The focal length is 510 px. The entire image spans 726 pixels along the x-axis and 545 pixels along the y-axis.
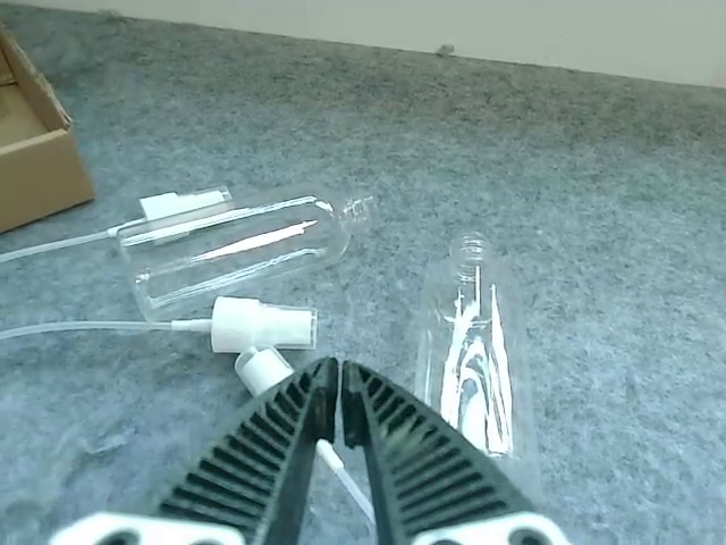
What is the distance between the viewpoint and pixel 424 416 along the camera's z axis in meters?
0.105

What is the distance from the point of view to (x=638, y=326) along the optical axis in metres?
0.235

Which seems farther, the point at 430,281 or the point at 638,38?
the point at 638,38

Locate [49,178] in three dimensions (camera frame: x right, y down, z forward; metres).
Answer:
(-0.153, -0.044, 0.241)

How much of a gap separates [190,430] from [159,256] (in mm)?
93

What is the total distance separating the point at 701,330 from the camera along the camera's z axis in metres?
0.235

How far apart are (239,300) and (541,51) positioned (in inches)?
12.49

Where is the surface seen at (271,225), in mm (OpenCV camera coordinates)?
(-53, -24, 262)

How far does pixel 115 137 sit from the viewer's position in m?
0.303

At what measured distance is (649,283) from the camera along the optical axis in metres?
0.253

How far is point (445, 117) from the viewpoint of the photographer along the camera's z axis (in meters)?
0.340

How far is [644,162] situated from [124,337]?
1.009 feet

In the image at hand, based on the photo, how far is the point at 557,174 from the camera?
30.7cm

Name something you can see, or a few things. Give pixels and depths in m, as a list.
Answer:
- bare bottle (471,341): 0.223 m
- table (635,170): 0.314 m

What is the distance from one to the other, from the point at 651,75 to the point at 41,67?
0.445 metres

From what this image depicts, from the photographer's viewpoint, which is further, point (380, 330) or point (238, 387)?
point (380, 330)

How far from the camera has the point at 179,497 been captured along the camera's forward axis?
81mm

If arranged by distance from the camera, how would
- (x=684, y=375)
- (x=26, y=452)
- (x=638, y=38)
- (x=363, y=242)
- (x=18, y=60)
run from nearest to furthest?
1. (x=26, y=452)
2. (x=684, y=375)
3. (x=363, y=242)
4. (x=18, y=60)
5. (x=638, y=38)
